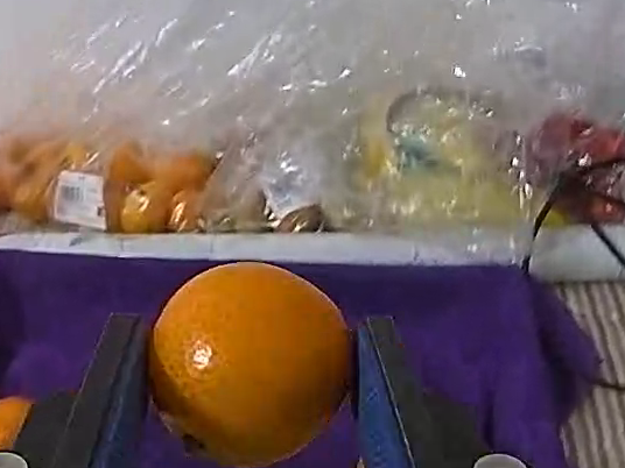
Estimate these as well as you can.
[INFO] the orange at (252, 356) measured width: 3 cm.
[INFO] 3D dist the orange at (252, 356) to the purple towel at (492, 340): 28 cm.
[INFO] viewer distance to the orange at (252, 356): 10 cm.
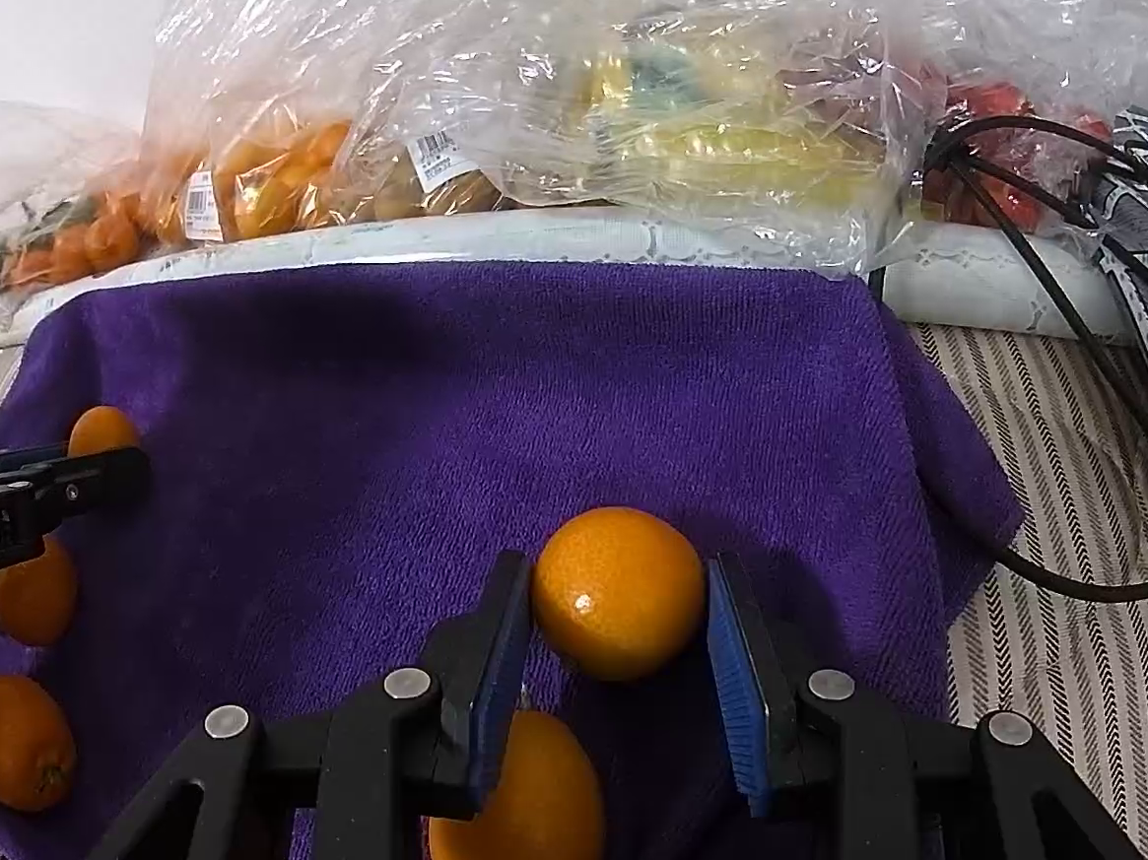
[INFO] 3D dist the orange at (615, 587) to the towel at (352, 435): 11 cm.
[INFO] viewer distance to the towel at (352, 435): 17 cm.
